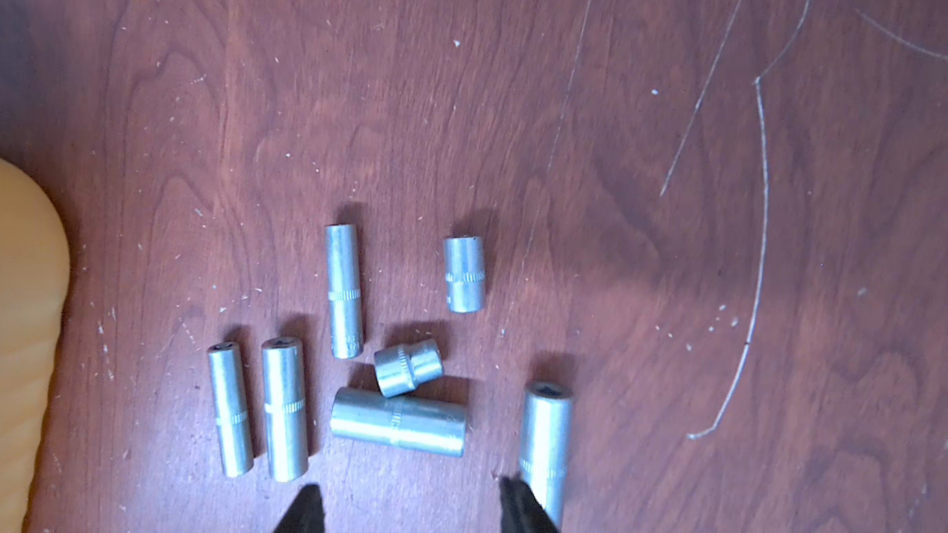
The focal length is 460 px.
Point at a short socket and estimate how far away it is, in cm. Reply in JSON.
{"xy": [406, 363], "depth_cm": 15.8}
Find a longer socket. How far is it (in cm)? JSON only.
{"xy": [410, 423], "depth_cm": 15.9}
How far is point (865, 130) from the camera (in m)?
0.14
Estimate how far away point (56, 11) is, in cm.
18.3
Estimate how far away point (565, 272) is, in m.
0.16
